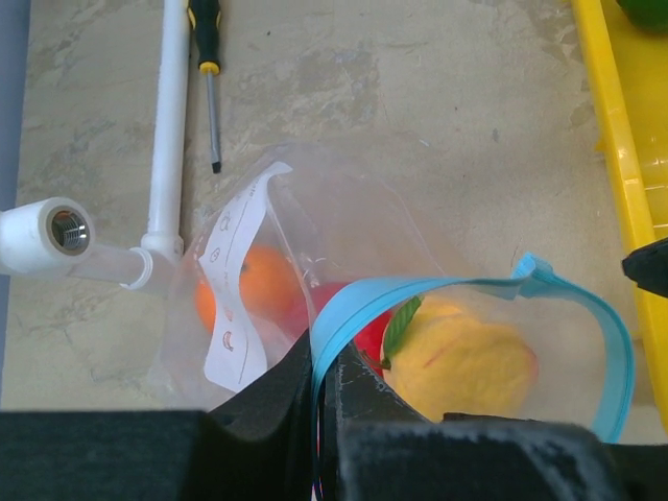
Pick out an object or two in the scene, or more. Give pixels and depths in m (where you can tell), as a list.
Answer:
- teal-blue zipper (446, 284)
- screwdriver (207, 74): 0.426 m
- clear zip-top bag (352, 209)
- peach (461, 360): 0.202 m

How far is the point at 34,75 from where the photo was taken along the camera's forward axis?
50.8cm

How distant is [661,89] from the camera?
0.298 meters

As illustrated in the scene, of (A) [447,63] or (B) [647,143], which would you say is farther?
(A) [447,63]

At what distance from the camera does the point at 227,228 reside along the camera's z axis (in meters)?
0.220

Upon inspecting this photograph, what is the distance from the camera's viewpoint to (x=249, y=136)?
0.400 metres

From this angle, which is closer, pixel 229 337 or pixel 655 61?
pixel 229 337

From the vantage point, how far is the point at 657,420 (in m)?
0.261

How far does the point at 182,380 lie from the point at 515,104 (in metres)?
0.339

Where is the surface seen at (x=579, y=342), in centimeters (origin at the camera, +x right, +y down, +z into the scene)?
(16.1, 6.0, 28.4)

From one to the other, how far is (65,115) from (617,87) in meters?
0.504

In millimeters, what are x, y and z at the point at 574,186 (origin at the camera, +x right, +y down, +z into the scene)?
(169, -45, 306)

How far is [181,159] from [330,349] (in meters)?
0.336

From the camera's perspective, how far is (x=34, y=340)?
0.428 meters

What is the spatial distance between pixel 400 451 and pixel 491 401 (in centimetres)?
19.0

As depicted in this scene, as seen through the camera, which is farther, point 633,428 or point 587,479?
point 633,428

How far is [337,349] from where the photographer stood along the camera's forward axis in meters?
0.111

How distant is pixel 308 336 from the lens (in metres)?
0.123
